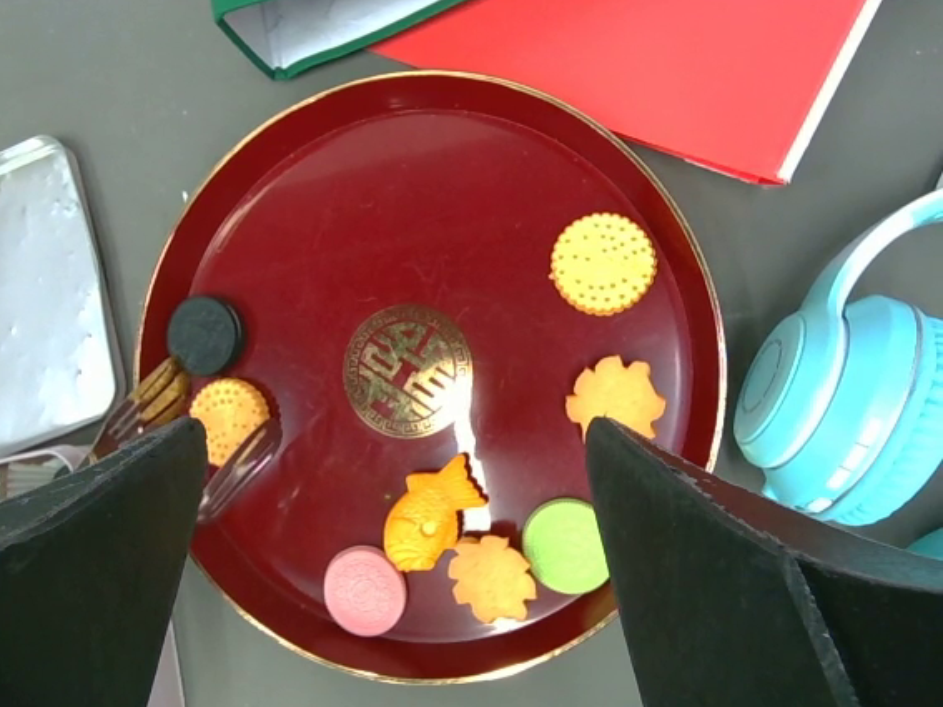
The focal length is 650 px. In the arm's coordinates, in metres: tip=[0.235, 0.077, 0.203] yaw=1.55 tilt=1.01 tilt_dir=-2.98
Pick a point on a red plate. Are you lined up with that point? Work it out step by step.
Red plate: pixel (426, 188)
Spot straight below the gripper: (504, 423)
Error right in the picture ≈ -0.039 m
Error up in the picture ≈ 0.123 m
Picture right, in the arm's axes = (cos(yaw), sin(yaw)) = (cos(1.55), sin(1.55)) = (0.021, 1.000)
Picture up, in the arm's axes = (-sin(yaw), cos(yaw)) = (-1.000, 0.021)
Move = error right · picture right + error up · picture up = -0.039 · (0.021, 1.000) + 0.123 · (-1.000, 0.021) = (-0.124, -0.036) m
Target = tip + move = (0.235, 0.077) + (-0.124, -0.036) = (0.111, 0.041) m
Distance to move = √((-0.124)² + (-0.036)²) = 0.129 m
Lined up (within 0.02 m)? 0.129 ≥ 0.02, so no
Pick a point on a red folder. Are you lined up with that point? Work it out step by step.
Red folder: pixel (677, 40)
Spot straight below the gripper: (504, 423)
Error right in the picture ≈ 0.085 m
Error up in the picture ≈ 0.175 m
Picture right, in the arm's axes = (cos(yaw), sin(yaw)) = (cos(1.55), sin(1.55)) = (0.021, 1.000)
Picture up, in the arm's axes = (-sin(yaw), cos(yaw)) = (-1.000, 0.021)
Move = error right · picture right + error up · picture up = 0.085 · (0.021, 1.000) + 0.175 · (-1.000, 0.021) = (-0.173, 0.089) m
Target = tip + move = (0.235, 0.077) + (-0.173, 0.089) = (0.062, 0.166) m
Distance to move = √((-0.173)² + 0.089²) = 0.195 m
Lined up (within 0.02 m)? 0.195 ≥ 0.02, so no
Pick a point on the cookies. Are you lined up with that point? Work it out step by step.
Cookies: pixel (491, 578)
Spot straight below the gripper: (504, 423)
Error right in the picture ≈ -0.005 m
Error up in the picture ≈ -0.073 m
Picture right, in the arm's axes = (cos(yaw), sin(yaw)) = (cos(1.55), sin(1.55)) = (0.021, 1.000)
Picture up, in the arm's axes = (-sin(yaw), cos(yaw)) = (-1.000, 0.021)
Move = error right · picture right + error up · picture up = -0.005 · (0.021, 1.000) + (-0.073) · (-1.000, 0.021) = (0.073, -0.007) m
Target = tip + move = (0.235, 0.077) + (0.073, -0.007) = (0.308, 0.070) m
Distance to move = √(0.073² + (-0.007)²) = 0.073 m
Lined up (within 0.02 m)? 0.073 ≥ 0.02, so no
